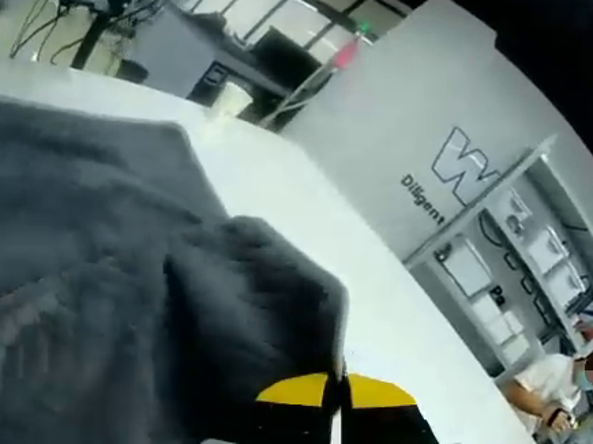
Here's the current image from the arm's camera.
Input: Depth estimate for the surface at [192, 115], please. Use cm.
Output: That's 52.5 cm.
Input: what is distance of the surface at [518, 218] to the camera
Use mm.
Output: The depth is 1591 mm.
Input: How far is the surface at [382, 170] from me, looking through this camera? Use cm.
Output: That's 253.3 cm.
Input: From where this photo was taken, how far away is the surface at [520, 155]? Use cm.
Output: It's 194.8 cm away.
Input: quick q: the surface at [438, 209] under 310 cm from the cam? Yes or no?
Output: yes
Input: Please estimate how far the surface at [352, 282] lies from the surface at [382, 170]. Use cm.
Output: 222.3 cm or so.
